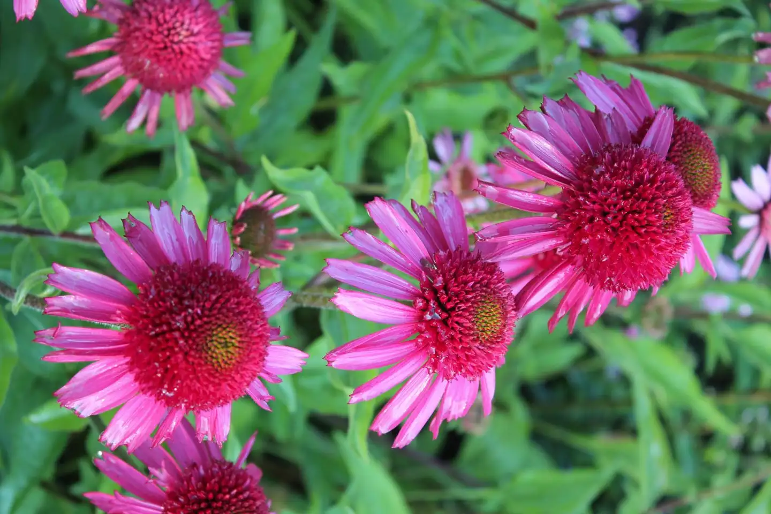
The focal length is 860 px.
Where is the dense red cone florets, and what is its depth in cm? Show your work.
Position in the image: (626, 219)
Endpoints: (625, 289), (627, 145)
Apparent size = √((627 − 625)² + (289 − 145)²) = 144 px
True size ≈ 4.6 cm
Depth = focal length × true size ÷ apparent size = 860 × 4.6 ÷ 144 = 27.5 cm
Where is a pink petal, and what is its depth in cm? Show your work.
Position in the image: (371, 279)
Endpoints: (327, 265), (420, 294)
Apparent size = √((420 − 327)² + (294 − 265)²) = 97 px
True size ≈ 3.1 cm
Depth = focal length × true size ÷ apparent size = 860 × 3.1 ÷ 97 = 27.5 cm
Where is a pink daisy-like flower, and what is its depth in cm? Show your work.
Position in the image: (167, 329)
Endpoints: (35, 338), (278, 329)
Apparent size = √((278 − 35)² + (338 − 329)²) = 243 px
True size ≈ 7.3 cm
Depth = focal length × true size ÷ apparent size = 860 × 7.3 ÷ 243 = 25.8 cm
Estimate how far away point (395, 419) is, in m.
0.275
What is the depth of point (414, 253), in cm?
28.0
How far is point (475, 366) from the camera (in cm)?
28.0
